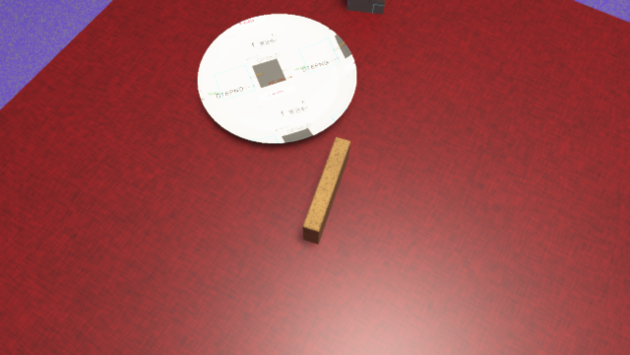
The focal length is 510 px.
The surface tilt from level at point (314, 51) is 0°.
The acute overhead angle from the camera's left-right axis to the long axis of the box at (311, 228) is 71°.
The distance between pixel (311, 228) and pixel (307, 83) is 18 cm.
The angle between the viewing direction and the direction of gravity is 26°.
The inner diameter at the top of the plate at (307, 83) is 16 cm.
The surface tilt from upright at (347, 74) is 63°.
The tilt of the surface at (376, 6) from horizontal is 90°.
